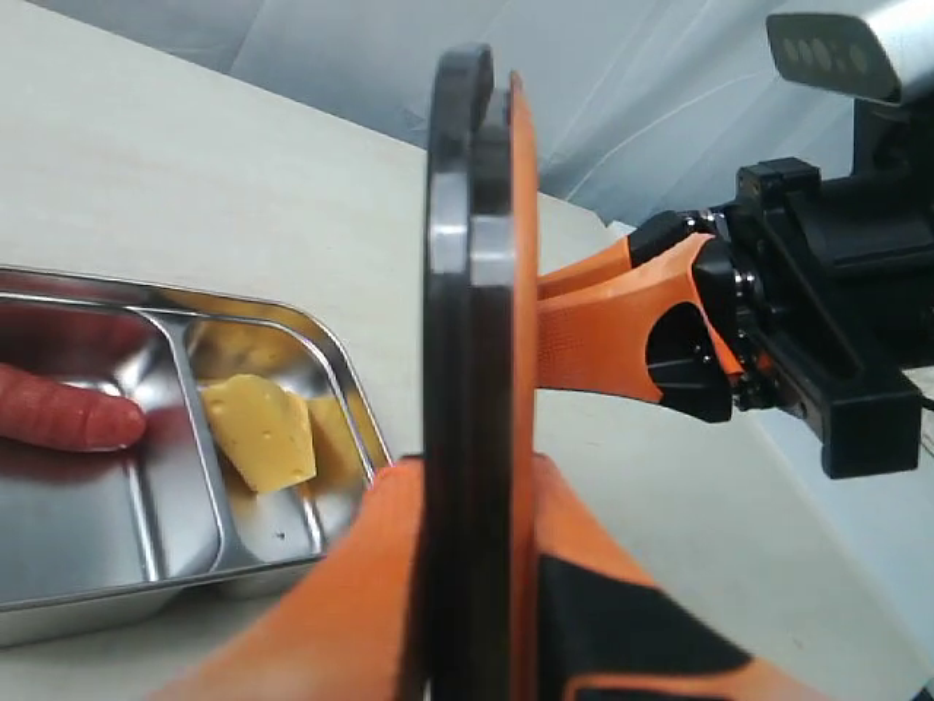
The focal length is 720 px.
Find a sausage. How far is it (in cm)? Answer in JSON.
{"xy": [47, 412], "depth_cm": 31.3}
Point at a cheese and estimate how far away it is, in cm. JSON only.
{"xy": [257, 419], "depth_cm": 35.6}
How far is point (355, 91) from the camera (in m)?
0.823
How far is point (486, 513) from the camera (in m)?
0.083
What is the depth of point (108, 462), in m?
0.340
